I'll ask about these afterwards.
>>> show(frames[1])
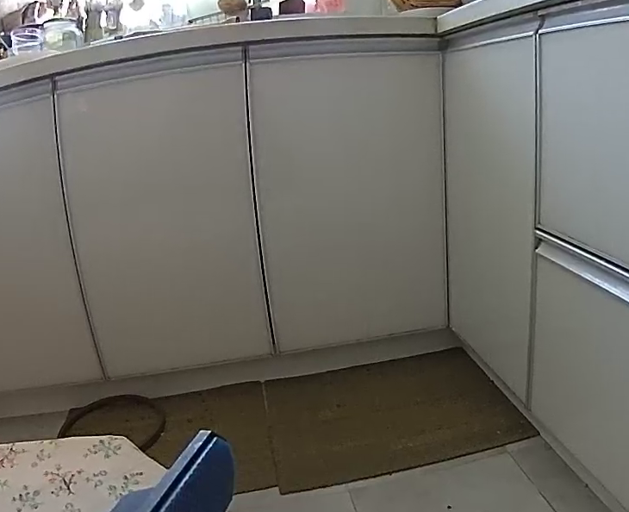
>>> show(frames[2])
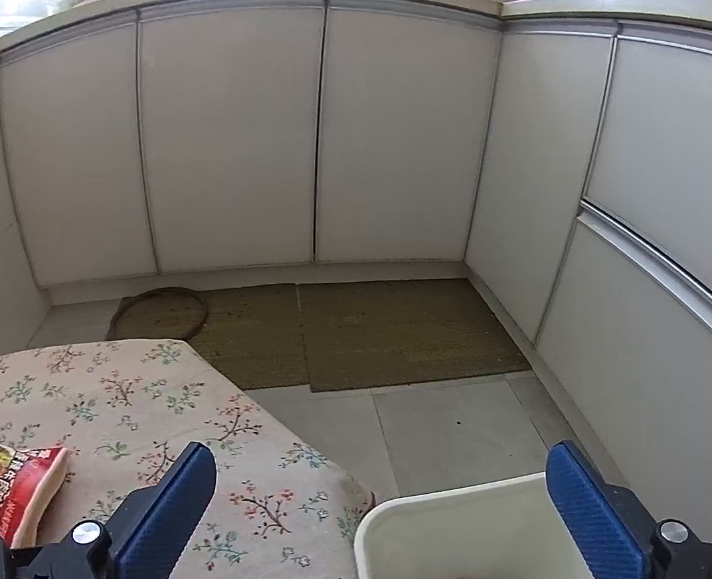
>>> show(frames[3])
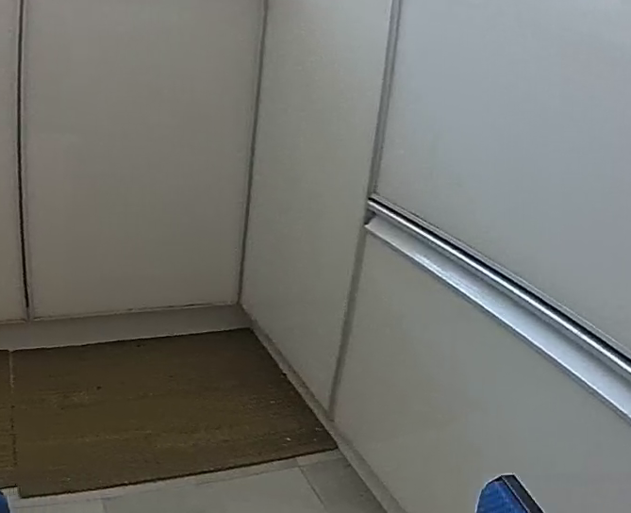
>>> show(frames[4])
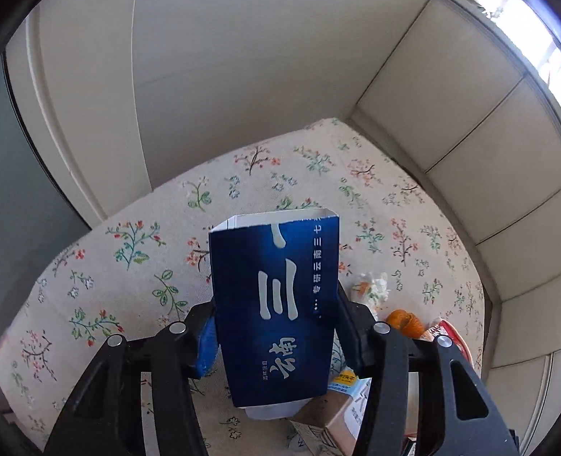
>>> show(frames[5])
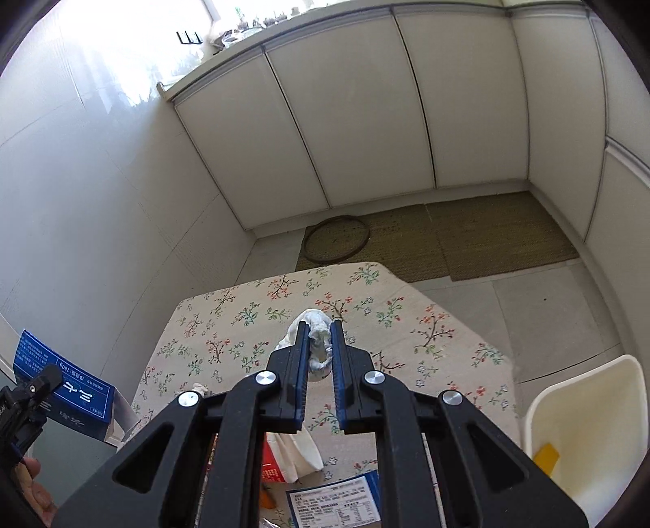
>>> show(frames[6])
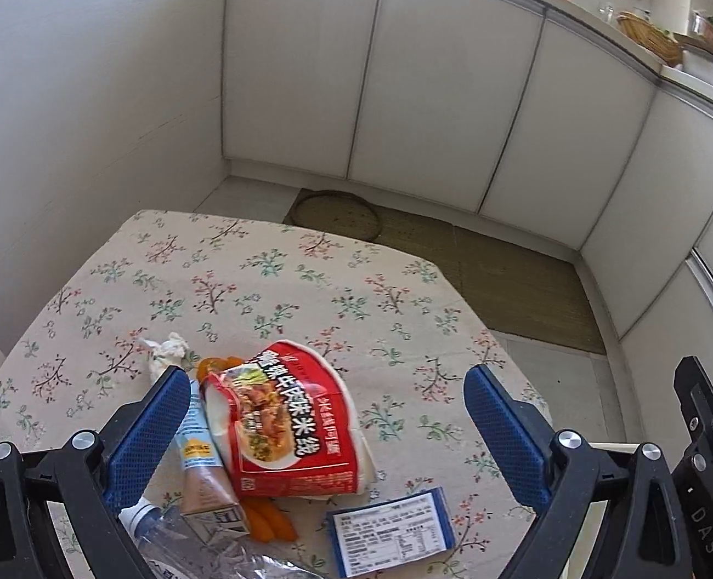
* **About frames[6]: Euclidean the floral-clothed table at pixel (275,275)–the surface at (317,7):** 28 inches
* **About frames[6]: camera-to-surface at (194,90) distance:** 26 inches
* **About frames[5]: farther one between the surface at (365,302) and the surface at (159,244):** the surface at (159,244)
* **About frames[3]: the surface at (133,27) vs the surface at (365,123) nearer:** the surface at (365,123)
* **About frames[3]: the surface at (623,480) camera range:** 15 inches
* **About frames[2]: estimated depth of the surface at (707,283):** 14 inches
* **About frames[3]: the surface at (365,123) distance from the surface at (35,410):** 26 inches
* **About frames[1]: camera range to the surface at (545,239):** 28 inches
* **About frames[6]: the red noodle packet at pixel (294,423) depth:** 8 inches
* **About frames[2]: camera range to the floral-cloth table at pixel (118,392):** 15 inches
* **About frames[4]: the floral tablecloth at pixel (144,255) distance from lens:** 6 inches
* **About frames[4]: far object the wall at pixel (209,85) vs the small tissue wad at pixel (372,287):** the wall
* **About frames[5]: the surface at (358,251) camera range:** 33 inches
